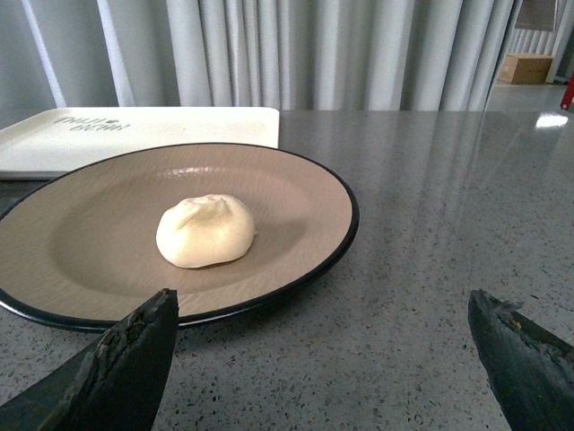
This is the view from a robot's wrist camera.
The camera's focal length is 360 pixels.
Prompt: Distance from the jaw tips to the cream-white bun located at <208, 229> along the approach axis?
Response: Around 4.0 inches to go.

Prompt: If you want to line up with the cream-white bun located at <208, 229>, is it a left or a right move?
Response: Easy: left.

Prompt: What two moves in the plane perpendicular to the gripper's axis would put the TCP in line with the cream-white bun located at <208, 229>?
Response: The gripper should go 2.1 inches to the left and 1.6 inches down.

